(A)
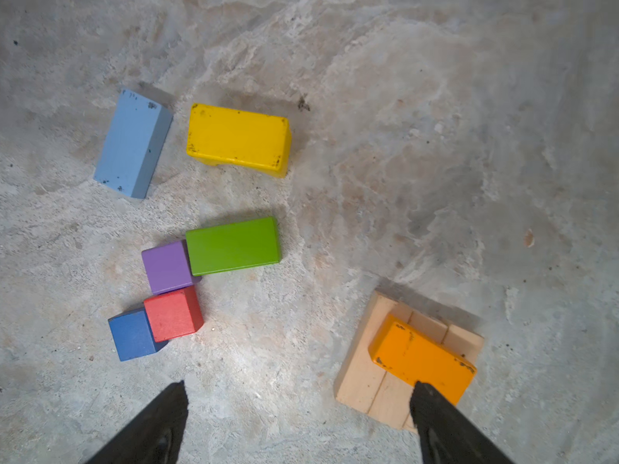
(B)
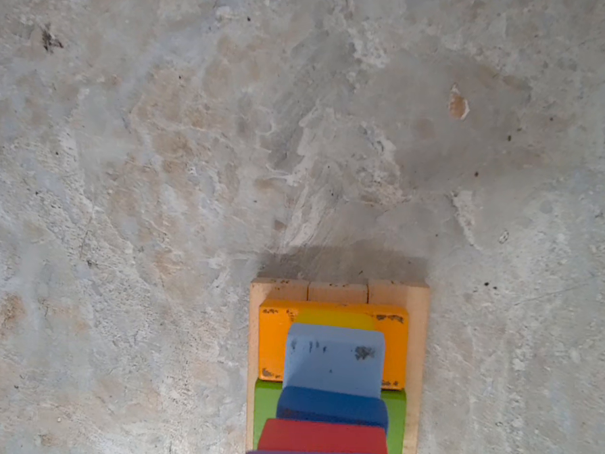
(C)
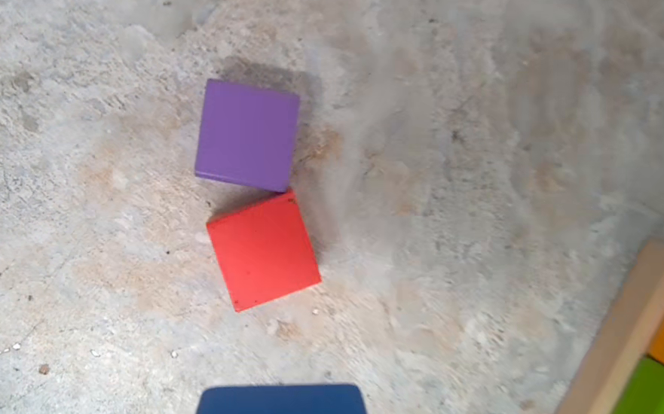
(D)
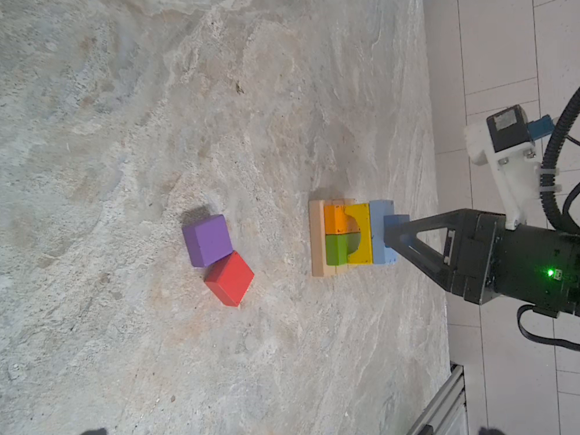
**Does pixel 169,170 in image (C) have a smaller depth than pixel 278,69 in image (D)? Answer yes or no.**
yes

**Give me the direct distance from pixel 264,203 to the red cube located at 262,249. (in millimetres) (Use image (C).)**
14 mm

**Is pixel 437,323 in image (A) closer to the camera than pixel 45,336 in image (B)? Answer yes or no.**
yes

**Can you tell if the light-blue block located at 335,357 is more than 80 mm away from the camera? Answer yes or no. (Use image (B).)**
yes

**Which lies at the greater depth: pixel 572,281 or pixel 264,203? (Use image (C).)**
pixel 572,281

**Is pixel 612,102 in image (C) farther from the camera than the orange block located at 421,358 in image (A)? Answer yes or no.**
yes

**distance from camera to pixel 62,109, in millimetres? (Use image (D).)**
229 mm

